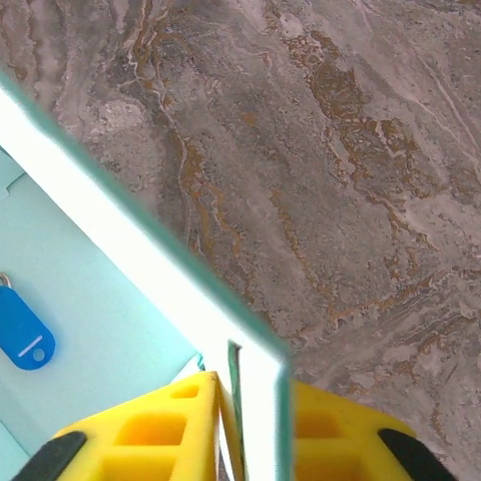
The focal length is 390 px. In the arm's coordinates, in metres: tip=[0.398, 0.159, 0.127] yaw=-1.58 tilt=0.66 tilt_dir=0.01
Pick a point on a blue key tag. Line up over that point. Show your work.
Blue key tag: at (2, 313)
Going straight down, the gripper lands at: (234, 357)
Gap right in the picture ≈ -0.117 m
Gap up in the picture ≈ 0.024 m
Picture right, in the arm's axes = (cos(yaw), sin(yaw)) = (cos(-1.58), sin(-1.58)) = (-0.009, -1.000)
Picture up, in the arm's axes = (-sin(yaw), cos(yaw)) = (1.000, -0.009)
Move = gap right · picture right + gap up · picture up = -0.117 · (-0.009, -1.000) + 0.024 · (1.000, -0.009) = (0.025, 0.117) m
Target = tip + move = (0.398, 0.159) + (0.025, 0.117) = (0.423, 0.276) m
Distance to move = √(0.025² + 0.117²) = 0.120 m
Lined up to begin with (within 0.02 m)? 0.120 ≥ 0.02, so no
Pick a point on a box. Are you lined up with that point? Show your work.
Box: at (13, 202)
Going straight down, the gripper lands at: (234, 357)
Gap right in the picture ≈ -0.122 m
Gap up in the picture ≈ 0.085 m
Picture right, in the arm's axes = (cos(yaw), sin(yaw)) = (cos(-1.58), sin(-1.58)) = (-0.009, -1.000)
Picture up, in the arm's axes = (-sin(yaw), cos(yaw)) = (1.000, -0.009)
Move = gap right · picture right + gap up · picture up = -0.122 · (-0.009, -1.000) + 0.085 · (1.000, -0.009) = (0.086, 0.121) m
Target = tip + move = (0.398, 0.159) + (0.086, 0.121) = (0.484, 0.280) m
Distance to move = √(0.086² + 0.121²) = 0.148 m
Lined up (within 0.02 m)? 0.148 ≥ 0.02, so no
